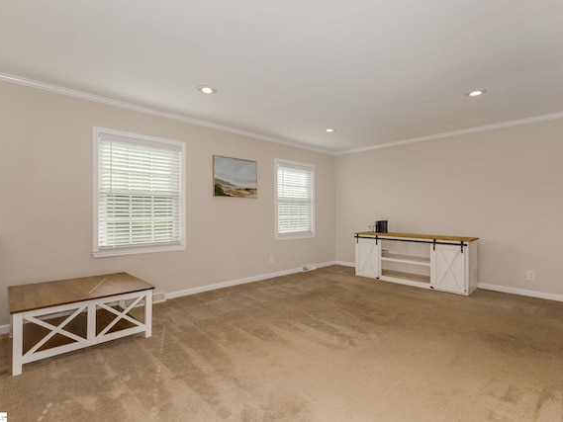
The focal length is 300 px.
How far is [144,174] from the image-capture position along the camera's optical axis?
3.91 m

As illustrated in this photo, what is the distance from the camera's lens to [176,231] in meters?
4.23

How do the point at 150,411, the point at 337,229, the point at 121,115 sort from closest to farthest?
the point at 150,411
the point at 121,115
the point at 337,229

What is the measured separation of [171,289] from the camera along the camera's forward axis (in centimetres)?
413

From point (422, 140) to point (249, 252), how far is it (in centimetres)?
357

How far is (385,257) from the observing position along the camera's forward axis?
16.9 ft

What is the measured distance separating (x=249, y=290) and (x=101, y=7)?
3.60 meters

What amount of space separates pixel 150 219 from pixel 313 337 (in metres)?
2.54

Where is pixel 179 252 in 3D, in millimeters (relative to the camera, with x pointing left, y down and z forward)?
(1403, 575, 4213)

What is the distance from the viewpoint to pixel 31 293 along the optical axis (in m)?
2.77

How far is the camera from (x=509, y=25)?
201cm

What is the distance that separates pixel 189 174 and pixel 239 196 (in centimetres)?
89

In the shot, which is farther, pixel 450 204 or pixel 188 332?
pixel 450 204

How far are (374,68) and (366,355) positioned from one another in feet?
8.23

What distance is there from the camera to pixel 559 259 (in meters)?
3.80

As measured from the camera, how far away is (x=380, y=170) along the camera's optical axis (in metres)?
5.76

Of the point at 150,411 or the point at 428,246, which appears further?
the point at 428,246

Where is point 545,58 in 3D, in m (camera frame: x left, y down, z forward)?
(-2.23, -1.28, 2.43)

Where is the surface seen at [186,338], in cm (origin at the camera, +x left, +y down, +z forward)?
(88, 119, 285)

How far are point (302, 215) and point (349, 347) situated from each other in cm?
354

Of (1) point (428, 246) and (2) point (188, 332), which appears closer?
(2) point (188, 332)

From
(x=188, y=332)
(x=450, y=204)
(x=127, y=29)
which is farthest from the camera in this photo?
(x=450, y=204)

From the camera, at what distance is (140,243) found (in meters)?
3.86
